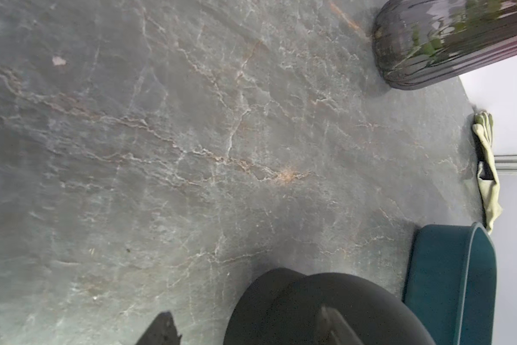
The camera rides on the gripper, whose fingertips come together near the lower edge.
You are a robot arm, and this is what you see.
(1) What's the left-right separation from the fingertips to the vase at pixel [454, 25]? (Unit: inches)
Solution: right by 8.2 inches
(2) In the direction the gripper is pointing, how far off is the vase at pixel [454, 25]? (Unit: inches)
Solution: 9.8 inches
